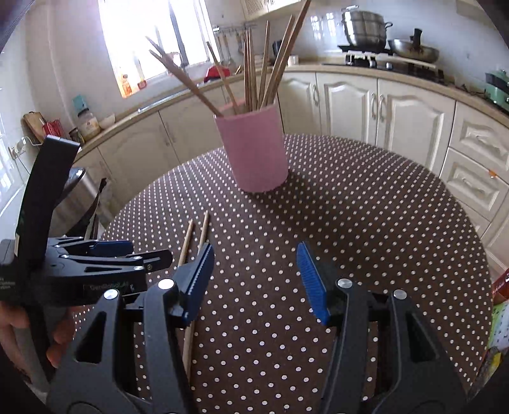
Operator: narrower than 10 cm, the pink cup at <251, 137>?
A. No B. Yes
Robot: B.
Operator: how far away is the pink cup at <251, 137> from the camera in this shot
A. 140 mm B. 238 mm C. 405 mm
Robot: B.
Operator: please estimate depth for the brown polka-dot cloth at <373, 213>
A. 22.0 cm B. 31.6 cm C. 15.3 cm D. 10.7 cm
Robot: A.
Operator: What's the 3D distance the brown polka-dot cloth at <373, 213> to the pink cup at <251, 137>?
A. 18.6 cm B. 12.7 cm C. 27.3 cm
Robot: A.
